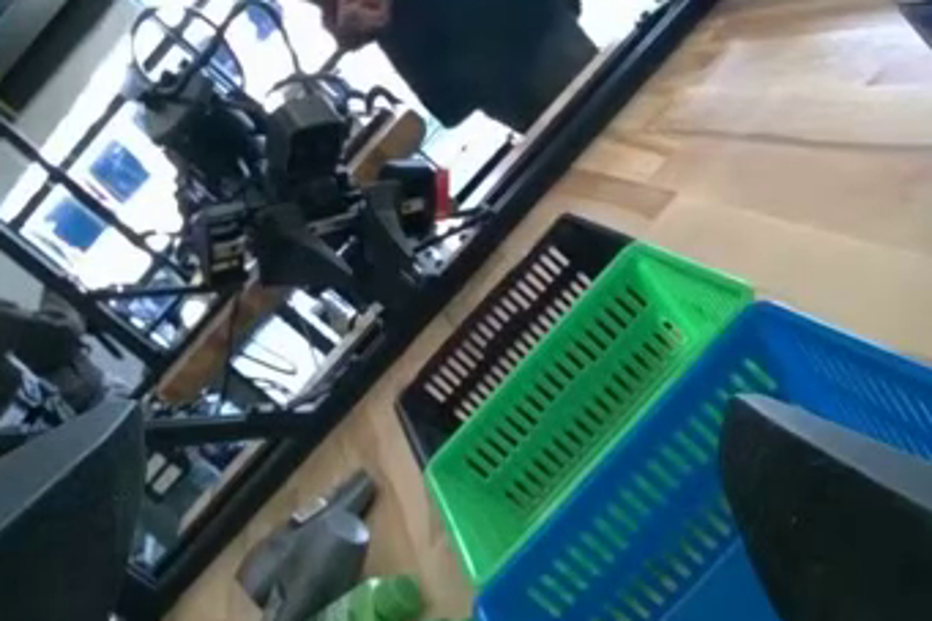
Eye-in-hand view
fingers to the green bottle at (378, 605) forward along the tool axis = 29 cm
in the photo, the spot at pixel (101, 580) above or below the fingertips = below
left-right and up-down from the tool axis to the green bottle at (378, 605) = left: 1 cm / down: 26 cm
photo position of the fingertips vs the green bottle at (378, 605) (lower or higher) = higher
